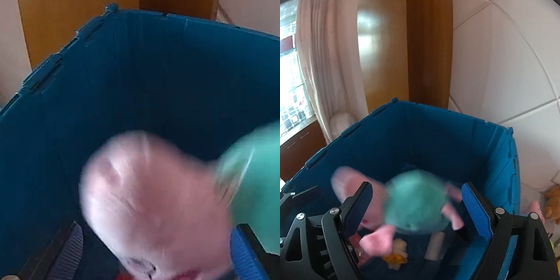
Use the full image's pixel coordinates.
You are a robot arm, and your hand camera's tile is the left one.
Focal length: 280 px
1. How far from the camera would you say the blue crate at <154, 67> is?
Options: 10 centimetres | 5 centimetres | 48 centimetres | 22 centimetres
48 centimetres
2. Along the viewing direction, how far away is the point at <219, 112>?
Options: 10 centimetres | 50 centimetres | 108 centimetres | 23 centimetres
50 centimetres
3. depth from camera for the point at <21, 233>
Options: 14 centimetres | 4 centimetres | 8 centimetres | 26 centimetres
26 centimetres
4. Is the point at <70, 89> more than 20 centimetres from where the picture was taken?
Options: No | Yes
Yes
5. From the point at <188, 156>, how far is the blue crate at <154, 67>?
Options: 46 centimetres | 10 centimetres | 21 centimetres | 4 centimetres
21 centimetres
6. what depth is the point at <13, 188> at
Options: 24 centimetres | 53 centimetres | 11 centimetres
24 centimetres
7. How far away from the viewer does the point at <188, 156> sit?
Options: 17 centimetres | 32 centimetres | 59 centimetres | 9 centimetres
59 centimetres
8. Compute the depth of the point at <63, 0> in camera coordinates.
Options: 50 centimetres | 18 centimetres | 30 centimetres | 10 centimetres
50 centimetres
